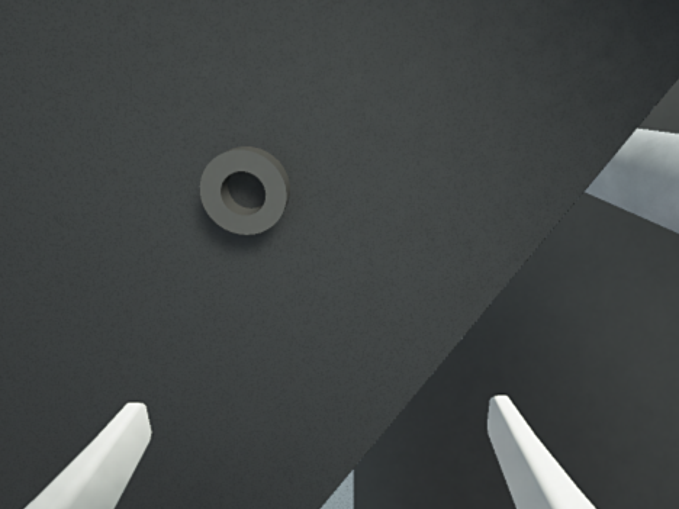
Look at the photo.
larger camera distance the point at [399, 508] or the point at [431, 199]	The point at [399, 508].
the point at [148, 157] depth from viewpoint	0.309 meters.
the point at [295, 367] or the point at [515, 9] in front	The point at [515, 9].
